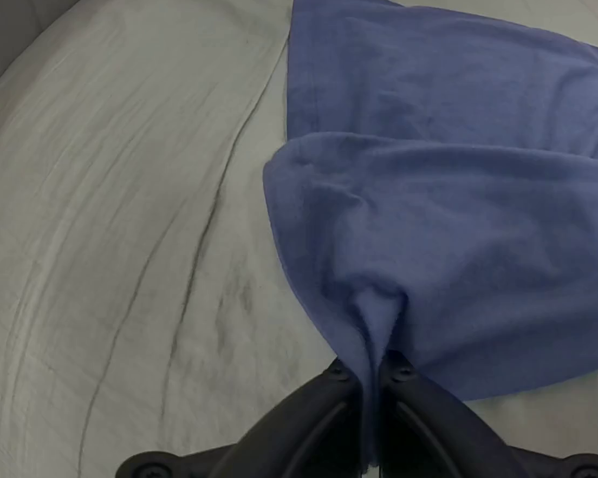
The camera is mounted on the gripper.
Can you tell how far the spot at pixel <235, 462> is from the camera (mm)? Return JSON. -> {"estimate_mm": 56}
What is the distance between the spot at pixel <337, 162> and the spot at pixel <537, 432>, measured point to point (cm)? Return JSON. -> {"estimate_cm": 17.1}
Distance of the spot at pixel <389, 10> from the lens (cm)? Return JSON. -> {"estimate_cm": 22.1}
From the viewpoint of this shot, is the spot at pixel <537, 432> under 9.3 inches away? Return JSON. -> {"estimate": true}
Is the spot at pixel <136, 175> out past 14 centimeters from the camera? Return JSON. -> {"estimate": true}
